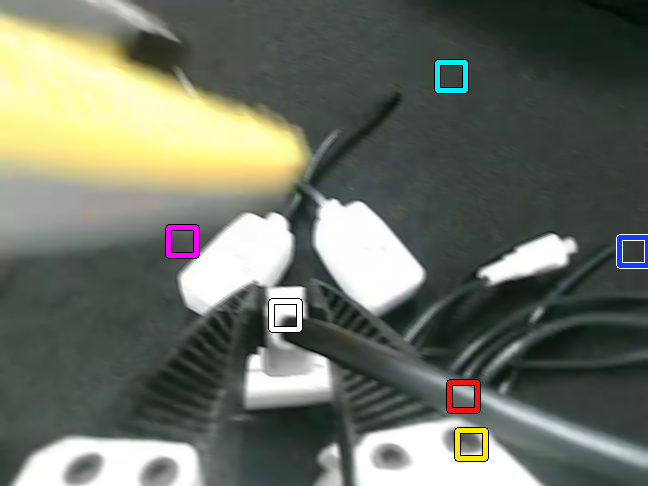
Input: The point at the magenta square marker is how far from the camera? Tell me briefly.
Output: Roughly 22.3 centimeters from the viewpoint.
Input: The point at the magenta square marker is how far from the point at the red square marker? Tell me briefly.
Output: About 17.1 centimeters apart.
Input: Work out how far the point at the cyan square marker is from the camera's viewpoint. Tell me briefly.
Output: Its depth is about 30.1 centimeters.
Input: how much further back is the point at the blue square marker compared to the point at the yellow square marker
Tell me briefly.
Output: By about 15.2 centimeters.
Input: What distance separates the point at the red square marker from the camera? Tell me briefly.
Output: Depth: 8.0 centimeters.
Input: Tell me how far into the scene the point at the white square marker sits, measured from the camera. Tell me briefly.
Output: It's about 12.0 centimeters away.
